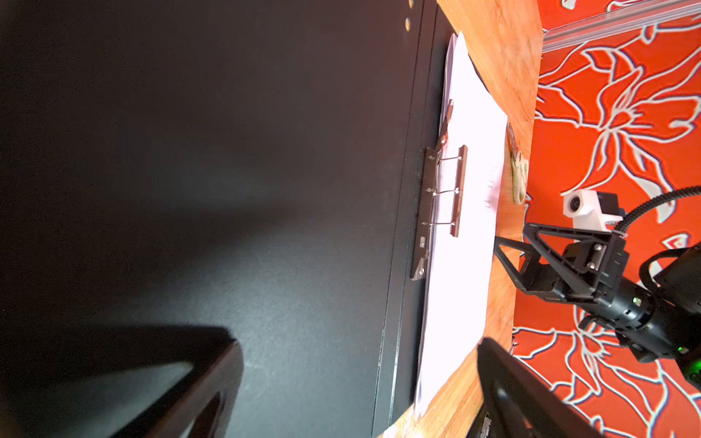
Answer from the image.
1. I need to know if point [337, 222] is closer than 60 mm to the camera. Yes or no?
No.
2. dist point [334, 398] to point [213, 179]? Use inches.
5.1 in.
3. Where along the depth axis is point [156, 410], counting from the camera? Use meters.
0.064 m.
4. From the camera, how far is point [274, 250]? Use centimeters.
10.3 cm.
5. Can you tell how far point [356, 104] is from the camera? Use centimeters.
12.9 cm.
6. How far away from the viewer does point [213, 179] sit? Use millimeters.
83 mm.
